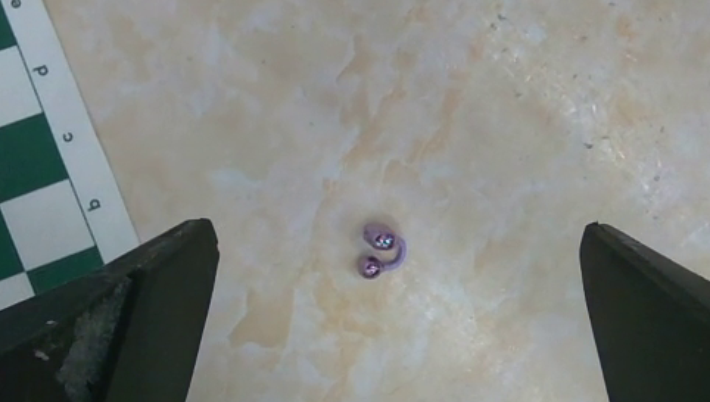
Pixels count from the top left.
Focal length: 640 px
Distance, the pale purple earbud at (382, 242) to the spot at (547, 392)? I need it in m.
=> approximately 0.128 metres
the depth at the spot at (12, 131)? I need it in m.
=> approximately 0.336 metres
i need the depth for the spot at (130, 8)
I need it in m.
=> approximately 0.338 metres
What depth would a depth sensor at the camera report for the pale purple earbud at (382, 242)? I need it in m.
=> approximately 0.340 metres
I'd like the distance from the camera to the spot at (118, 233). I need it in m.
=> approximately 0.341 metres
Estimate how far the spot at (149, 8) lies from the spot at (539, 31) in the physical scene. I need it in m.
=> approximately 0.215 metres
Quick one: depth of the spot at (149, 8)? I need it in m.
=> approximately 0.339 metres
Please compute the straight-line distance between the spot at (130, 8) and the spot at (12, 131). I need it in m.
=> approximately 0.088 metres
